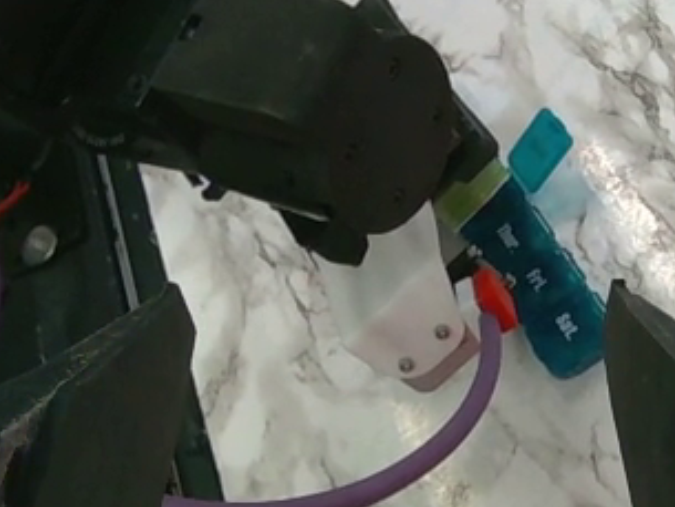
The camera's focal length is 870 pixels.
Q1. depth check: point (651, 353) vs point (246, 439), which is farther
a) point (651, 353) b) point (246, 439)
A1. b

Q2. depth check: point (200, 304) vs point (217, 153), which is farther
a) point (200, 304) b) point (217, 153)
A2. a

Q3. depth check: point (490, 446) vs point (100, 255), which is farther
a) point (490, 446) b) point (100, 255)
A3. b

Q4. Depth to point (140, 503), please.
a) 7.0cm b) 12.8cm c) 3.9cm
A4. b

